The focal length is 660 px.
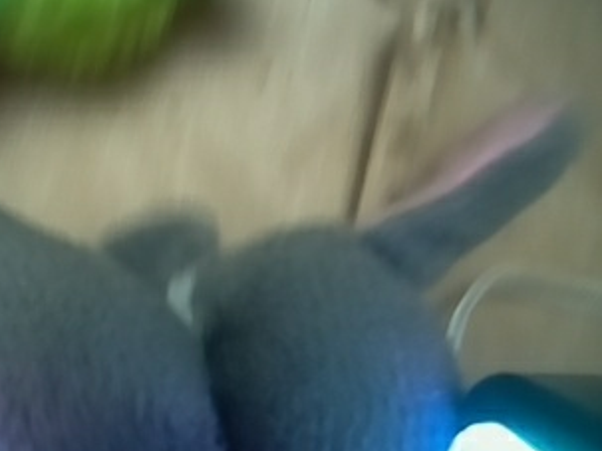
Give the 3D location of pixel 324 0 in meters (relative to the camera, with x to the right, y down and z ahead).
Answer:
(0.004, -0.032, 0.095)

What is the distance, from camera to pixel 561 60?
103 millimetres

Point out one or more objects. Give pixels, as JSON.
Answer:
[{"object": "grey plush animal", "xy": [151, 402]}]

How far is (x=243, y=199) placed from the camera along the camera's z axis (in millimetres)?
91

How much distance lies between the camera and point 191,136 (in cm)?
8.9

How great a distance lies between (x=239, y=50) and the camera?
9.1 centimetres

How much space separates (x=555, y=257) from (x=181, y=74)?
59 millimetres

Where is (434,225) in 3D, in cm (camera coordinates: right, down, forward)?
(1.8, 0.0, 9.5)

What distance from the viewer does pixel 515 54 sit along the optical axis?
10.1 cm

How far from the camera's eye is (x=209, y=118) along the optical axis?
9.0 cm

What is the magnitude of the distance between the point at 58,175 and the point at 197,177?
19 mm

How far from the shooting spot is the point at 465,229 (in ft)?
0.32

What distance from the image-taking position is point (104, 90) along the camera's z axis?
0.283 ft

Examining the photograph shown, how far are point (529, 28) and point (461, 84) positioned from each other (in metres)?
0.01
